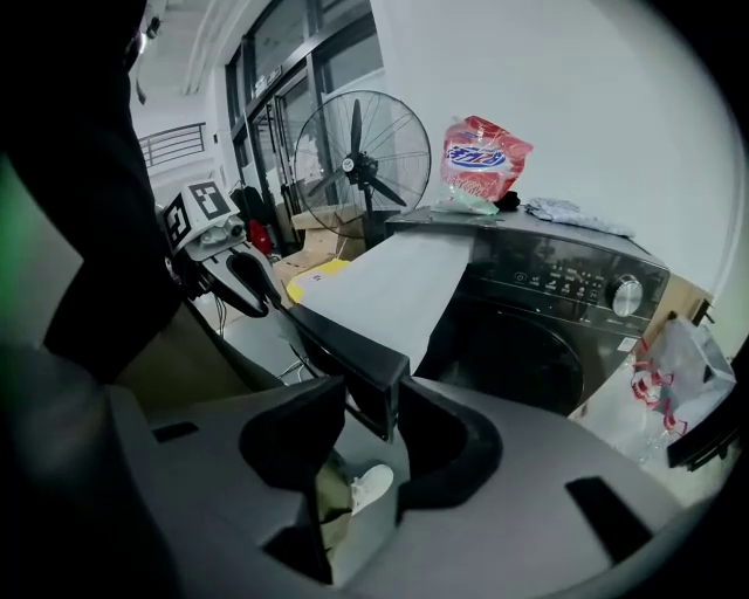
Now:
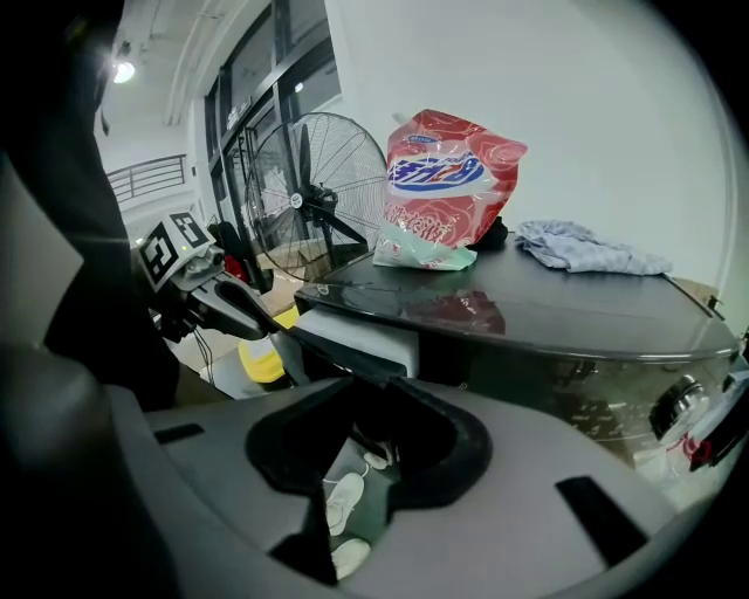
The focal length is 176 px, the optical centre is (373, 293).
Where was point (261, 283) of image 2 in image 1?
[283, 247]
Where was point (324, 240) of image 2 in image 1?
[364, 203]
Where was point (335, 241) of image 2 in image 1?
[374, 204]
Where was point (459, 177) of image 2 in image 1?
[491, 161]
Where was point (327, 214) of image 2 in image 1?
[373, 179]
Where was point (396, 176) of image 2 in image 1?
[452, 155]
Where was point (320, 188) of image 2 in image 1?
[366, 157]
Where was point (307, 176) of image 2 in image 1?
[357, 145]
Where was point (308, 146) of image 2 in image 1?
[360, 121]
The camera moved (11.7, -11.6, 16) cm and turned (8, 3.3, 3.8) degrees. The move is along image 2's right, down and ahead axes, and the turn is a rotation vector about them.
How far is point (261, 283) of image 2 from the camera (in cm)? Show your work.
Match in image 1: (283, 247)
Lens distortion: too large to triangulate
Depth by eye ≈ 271.9 cm
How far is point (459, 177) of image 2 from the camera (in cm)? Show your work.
Match in image 1: (491, 161)
Lens distortion: too large to triangulate
Depth by eye ≈ 19.3 cm
